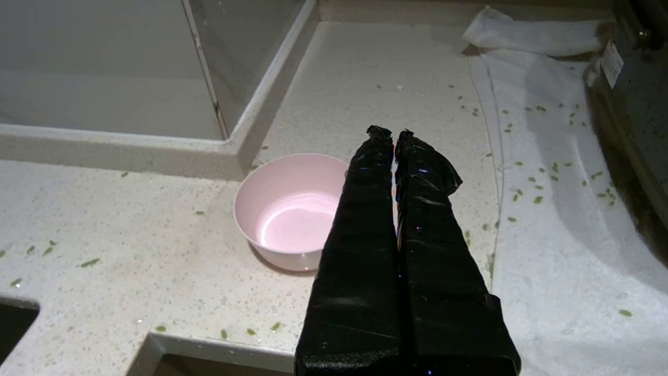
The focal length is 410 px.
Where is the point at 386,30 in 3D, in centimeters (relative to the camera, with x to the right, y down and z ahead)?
(9.1, -27.1, 69.9)

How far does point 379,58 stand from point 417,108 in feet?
0.458

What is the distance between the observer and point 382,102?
56.1 centimetres

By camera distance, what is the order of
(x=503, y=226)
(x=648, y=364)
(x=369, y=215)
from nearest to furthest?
(x=369, y=215) → (x=648, y=364) → (x=503, y=226)

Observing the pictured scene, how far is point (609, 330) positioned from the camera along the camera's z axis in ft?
1.053

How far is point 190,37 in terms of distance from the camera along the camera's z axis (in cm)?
36.1

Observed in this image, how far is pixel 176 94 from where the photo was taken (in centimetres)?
40.5

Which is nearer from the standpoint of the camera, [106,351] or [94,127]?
[106,351]

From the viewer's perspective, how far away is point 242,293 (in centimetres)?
36.5

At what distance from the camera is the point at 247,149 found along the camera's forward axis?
1.496ft

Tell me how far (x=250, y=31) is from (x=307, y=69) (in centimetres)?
16.5

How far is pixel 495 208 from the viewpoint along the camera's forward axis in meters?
0.420

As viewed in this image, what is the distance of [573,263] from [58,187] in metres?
0.538

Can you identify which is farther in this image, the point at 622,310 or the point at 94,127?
the point at 94,127

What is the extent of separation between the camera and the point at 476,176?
0.453m

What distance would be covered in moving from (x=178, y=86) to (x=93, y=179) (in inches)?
6.46

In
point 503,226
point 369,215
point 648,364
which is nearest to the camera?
point 369,215

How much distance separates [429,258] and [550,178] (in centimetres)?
41.4

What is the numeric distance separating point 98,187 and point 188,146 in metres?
0.117

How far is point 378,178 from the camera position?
0.380ft

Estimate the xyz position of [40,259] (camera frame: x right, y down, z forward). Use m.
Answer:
(-0.281, 0.069, 0.403)

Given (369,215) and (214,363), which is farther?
(214,363)

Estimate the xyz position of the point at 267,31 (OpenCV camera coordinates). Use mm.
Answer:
(-85, -202, 532)
